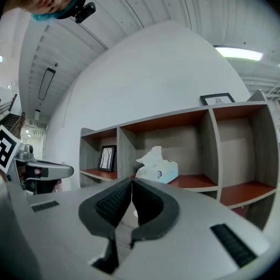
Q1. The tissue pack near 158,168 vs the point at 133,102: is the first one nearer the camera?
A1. Yes

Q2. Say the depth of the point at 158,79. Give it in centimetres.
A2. 40.8 cm

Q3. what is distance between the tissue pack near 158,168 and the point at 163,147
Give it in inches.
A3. 5.8 in

